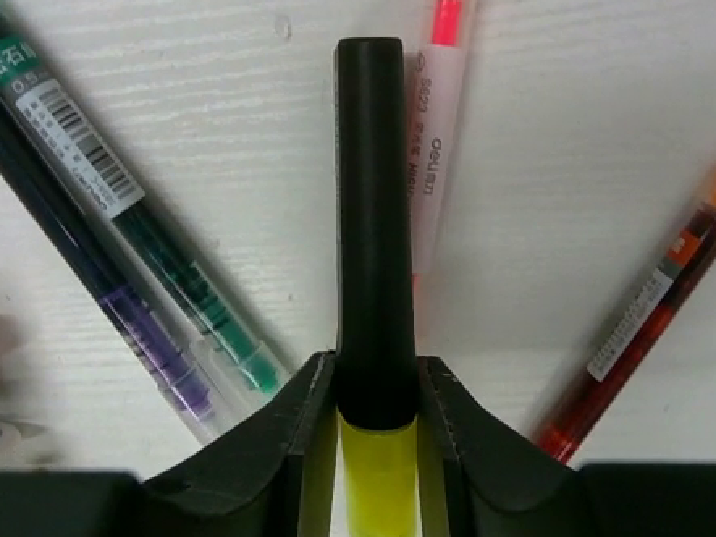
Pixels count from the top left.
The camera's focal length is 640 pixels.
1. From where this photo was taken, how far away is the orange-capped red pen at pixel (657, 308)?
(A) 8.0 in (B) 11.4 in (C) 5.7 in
C
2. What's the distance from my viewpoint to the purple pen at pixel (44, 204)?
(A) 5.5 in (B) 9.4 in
A
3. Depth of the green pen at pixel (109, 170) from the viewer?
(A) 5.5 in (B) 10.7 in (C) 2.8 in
A
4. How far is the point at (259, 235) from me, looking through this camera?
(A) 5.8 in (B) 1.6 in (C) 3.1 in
A
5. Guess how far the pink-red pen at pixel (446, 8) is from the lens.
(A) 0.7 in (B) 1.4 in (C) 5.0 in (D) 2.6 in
C
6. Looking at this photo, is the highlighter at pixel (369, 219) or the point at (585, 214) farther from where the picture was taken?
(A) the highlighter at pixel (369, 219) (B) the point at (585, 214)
B
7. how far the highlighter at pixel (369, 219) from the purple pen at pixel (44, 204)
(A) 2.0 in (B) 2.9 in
B
